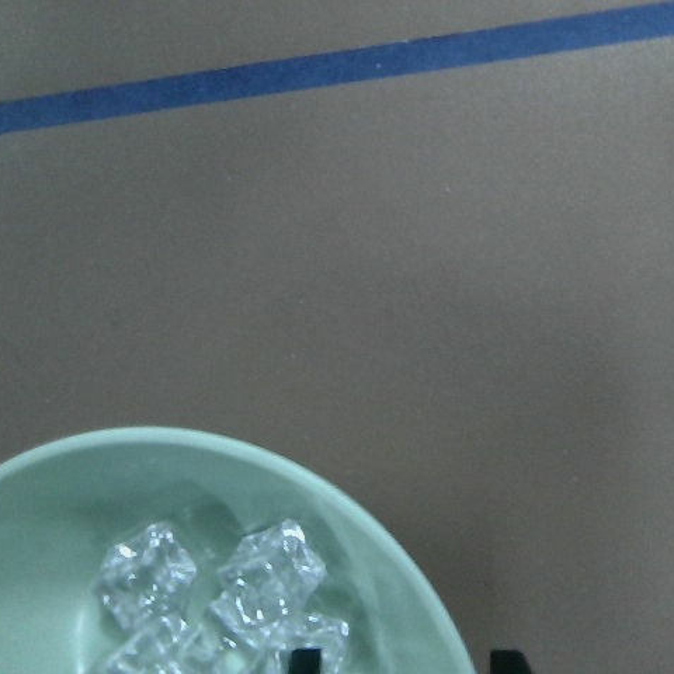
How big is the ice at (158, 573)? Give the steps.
Real span: about 2.6 cm
Edges: (107, 607), (187, 555)
Apparent span = sqrt((187 - 107)^2 + (607 - 555)^2) = 95 px
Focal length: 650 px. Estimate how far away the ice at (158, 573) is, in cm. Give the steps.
Depth = focal length * real span / apparent span = 650 * 2.6 / 95 = 17.8 cm
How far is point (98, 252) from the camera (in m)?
0.195
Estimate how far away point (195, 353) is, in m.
0.190
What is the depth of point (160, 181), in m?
0.194
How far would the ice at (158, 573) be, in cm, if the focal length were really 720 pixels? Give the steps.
Depth = focal length * real span / apparent span = 720 * 2.6 / 95 = 19.7 cm
